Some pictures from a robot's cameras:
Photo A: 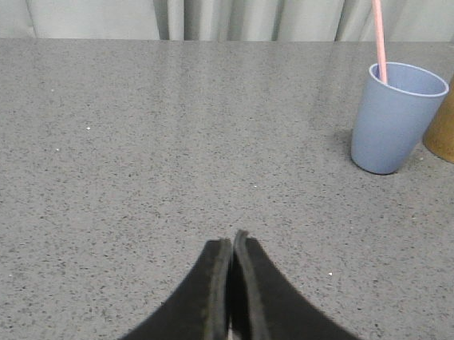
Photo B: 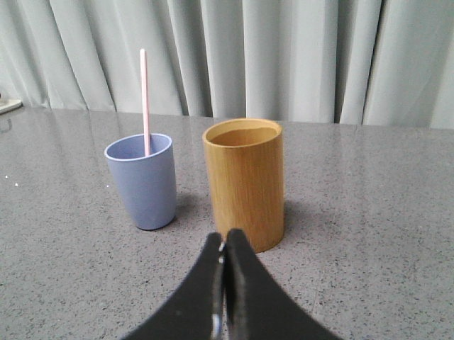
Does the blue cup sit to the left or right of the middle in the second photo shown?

left

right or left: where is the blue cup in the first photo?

right

